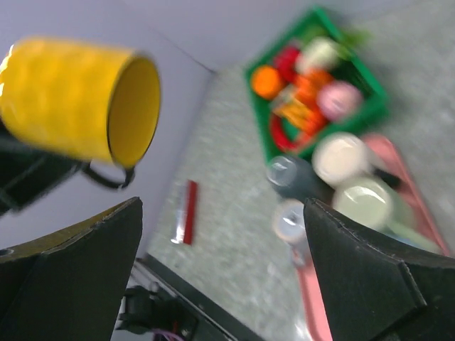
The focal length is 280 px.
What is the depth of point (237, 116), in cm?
82.5
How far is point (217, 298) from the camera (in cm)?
61.2
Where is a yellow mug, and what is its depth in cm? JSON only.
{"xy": [79, 101], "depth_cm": 16.5}
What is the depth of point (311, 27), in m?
0.649
